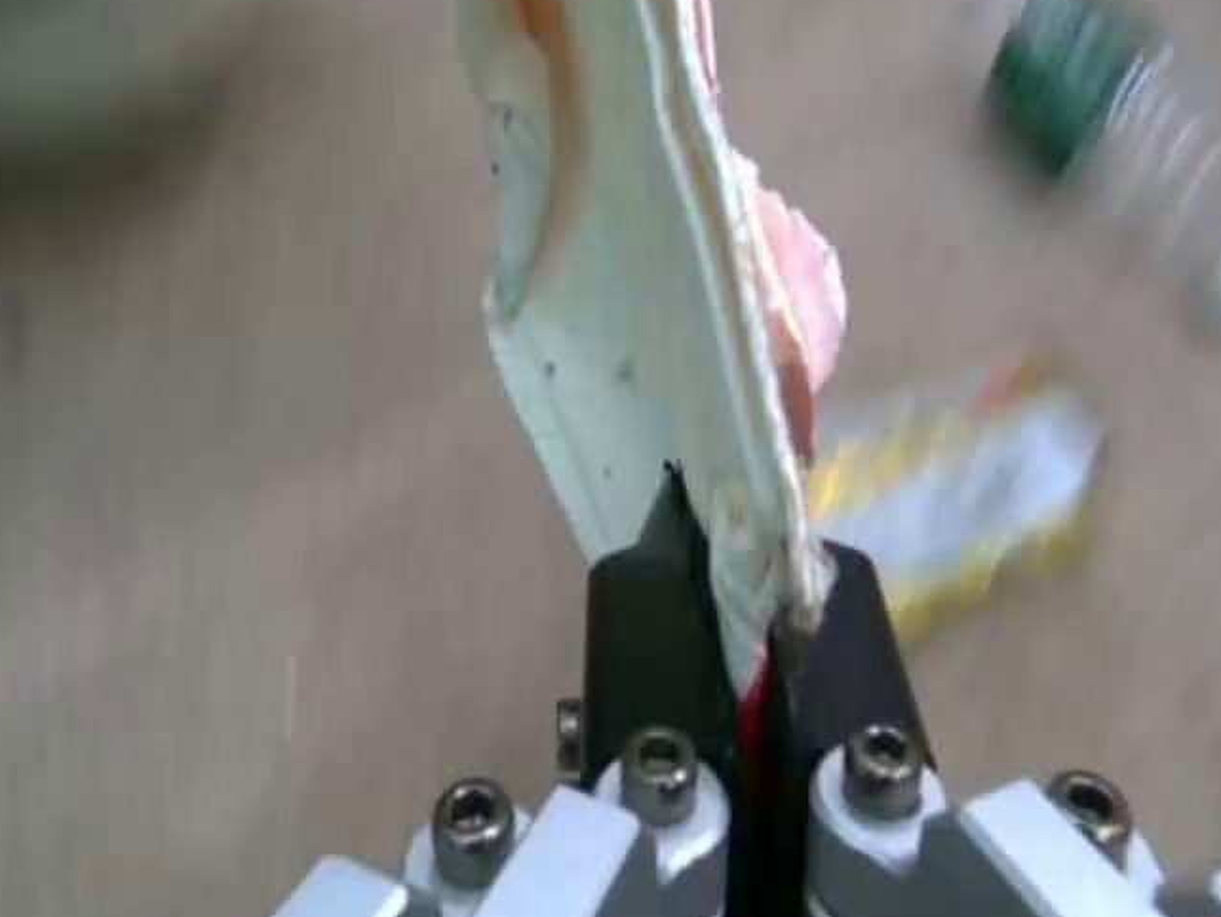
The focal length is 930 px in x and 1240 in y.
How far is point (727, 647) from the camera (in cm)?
11.2
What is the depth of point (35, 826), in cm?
26.8
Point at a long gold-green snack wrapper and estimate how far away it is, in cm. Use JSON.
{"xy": [961, 487], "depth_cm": 36.7}
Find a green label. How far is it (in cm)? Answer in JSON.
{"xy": [1067, 69], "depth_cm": 45.3}
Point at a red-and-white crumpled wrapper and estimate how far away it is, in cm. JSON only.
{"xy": [647, 307], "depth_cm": 12.5}
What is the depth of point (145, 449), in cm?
33.5
